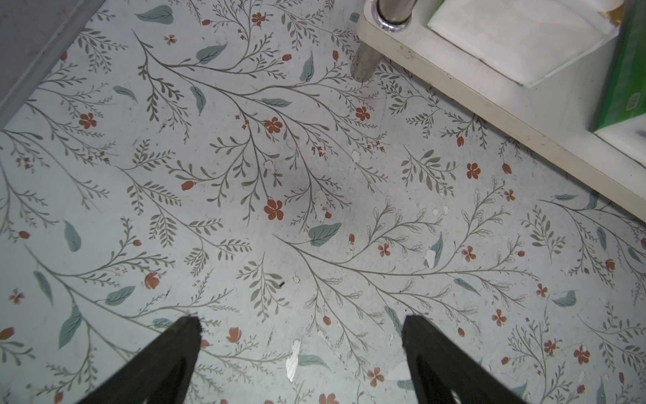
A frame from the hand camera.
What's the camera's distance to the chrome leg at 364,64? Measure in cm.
20.8cm
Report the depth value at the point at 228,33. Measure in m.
0.222m
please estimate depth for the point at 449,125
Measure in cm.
23.4cm
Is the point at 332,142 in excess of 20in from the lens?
No
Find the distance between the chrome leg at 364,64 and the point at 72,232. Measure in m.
0.285m
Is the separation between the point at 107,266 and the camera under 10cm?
No
